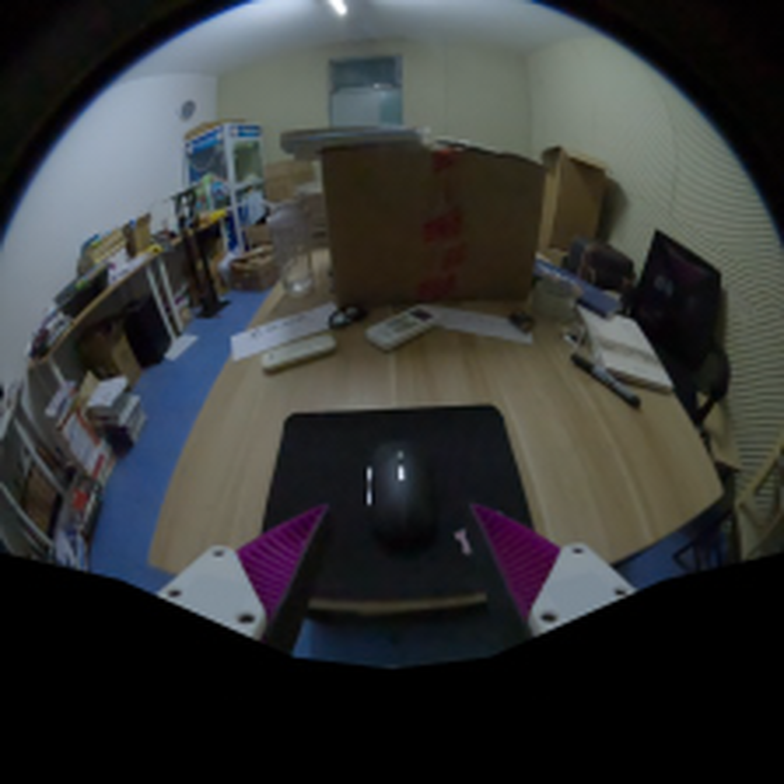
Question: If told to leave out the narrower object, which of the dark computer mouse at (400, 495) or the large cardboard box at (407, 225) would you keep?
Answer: the large cardboard box

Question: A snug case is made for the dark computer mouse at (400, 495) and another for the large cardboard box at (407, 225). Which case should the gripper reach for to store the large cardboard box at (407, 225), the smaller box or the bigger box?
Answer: the bigger box

